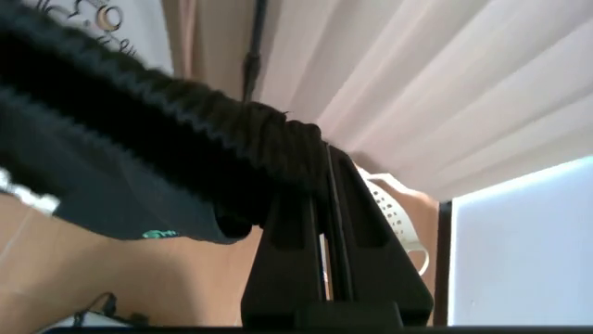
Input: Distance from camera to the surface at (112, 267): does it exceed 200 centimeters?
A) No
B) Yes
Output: A) No
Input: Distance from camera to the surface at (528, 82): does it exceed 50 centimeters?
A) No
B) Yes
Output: B) Yes
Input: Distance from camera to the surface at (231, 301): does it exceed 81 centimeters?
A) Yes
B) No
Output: A) Yes
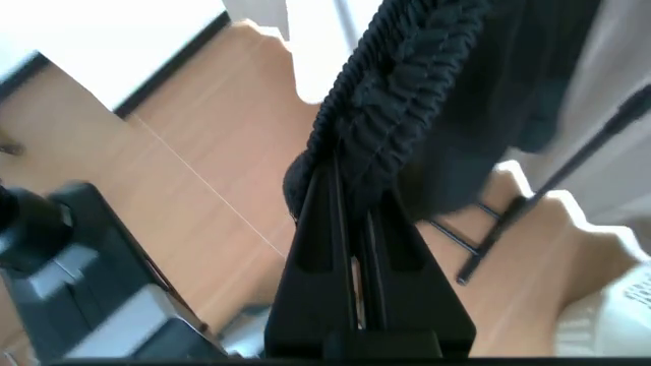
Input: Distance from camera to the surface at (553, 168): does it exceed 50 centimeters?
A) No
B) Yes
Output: B) Yes
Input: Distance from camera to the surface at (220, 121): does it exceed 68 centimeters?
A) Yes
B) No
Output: A) Yes
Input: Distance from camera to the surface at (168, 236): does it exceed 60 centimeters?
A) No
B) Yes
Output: B) Yes
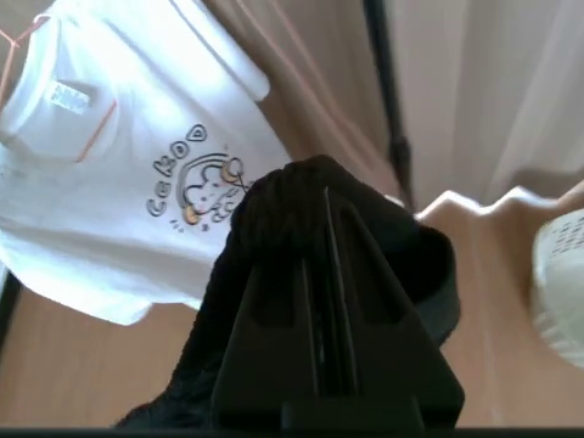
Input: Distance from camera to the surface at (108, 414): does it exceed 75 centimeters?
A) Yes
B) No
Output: A) Yes
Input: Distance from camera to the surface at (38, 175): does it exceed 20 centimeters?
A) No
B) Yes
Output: B) Yes
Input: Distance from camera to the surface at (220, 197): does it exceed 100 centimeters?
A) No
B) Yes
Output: A) No
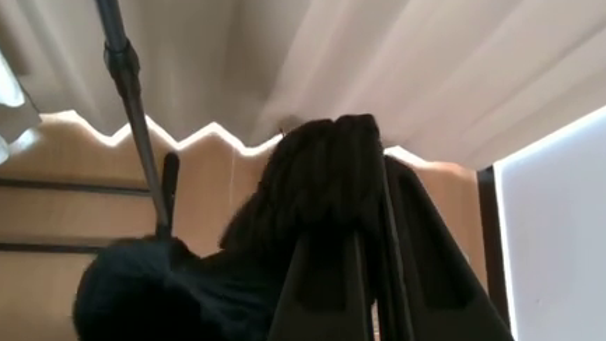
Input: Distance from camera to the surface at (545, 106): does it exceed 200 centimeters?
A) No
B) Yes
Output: A) No
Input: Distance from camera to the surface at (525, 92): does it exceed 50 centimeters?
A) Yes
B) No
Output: A) Yes
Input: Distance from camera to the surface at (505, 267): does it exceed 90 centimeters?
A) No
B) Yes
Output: B) Yes
